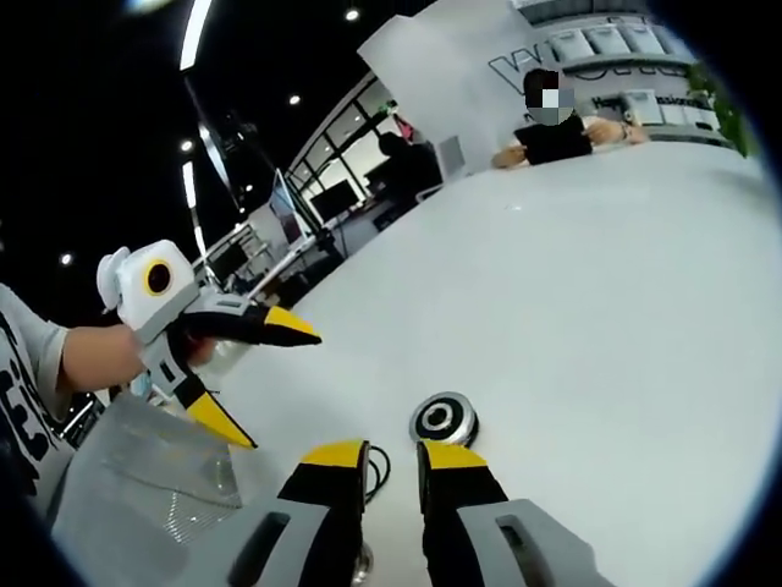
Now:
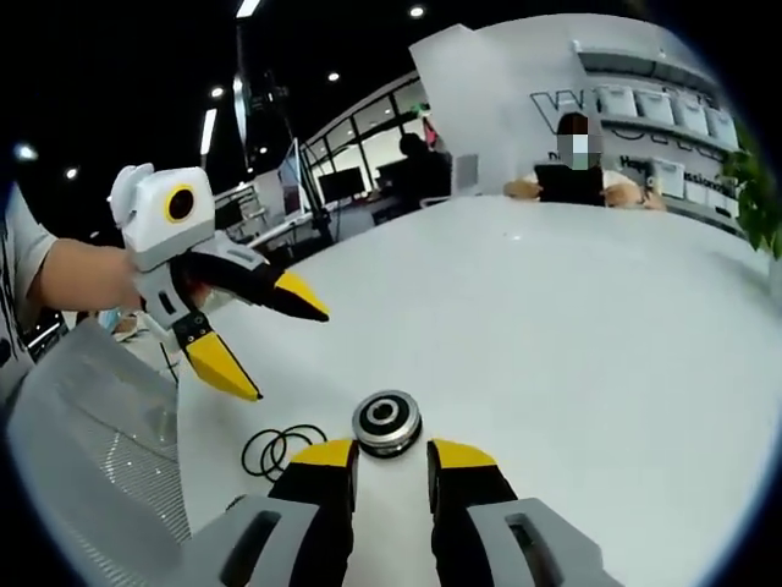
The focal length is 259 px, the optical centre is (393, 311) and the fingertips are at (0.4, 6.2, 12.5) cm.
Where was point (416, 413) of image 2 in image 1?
[470, 412]
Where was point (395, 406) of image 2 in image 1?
[448, 409]
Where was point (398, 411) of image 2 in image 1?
[453, 413]
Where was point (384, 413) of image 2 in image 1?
[439, 418]
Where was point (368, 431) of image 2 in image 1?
[426, 437]
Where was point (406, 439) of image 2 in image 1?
[465, 439]
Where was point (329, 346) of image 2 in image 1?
[350, 365]
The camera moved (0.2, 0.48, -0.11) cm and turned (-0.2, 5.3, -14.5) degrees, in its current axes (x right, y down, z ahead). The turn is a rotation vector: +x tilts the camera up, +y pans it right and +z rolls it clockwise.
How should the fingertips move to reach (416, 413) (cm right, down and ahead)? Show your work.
Same point in image 1: (470, 412)
Lens distortion: small
With the camera's turn undone = (470, 412) rotated by (0.2, -5.3, 14.5) degrees = (418, 422)
Disparity in y = 422 - 413 = 9 px, too small to triangulate
Depth ≈ 14.2 cm
Right of the camera ≈ 1.3 cm
Down from the camera ≈ 6.0 cm
From the fingertips = (right, down, depth) - fingertips = (1.3, 6.0, 14.2) - (0.4, 6.2, 12.5) = (0.9, -0.2, 1.7) cm
Between the fingers? no
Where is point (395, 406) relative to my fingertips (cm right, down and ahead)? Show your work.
Same point in image 1: (448, 409)
Lens distortion: small
With the camera's turn undone = (448, 409) rotated by (0.2, -5.3, 14.5) degrees = (398, 414)
Disparity in y = 414 - 406 = 8 px, too small to triangulate
Depth ≈ 14.7 cm
Right of the camera ≈ 0.1 cm
Down from the camera ≈ 5.7 cm
From the fingertips = (right, down, depth) - fingertips = (0.1, 5.7, 14.7) - (0.4, 6.2, 12.5) = (-0.3, -0.5, 2.2) cm
Between the fingers? no
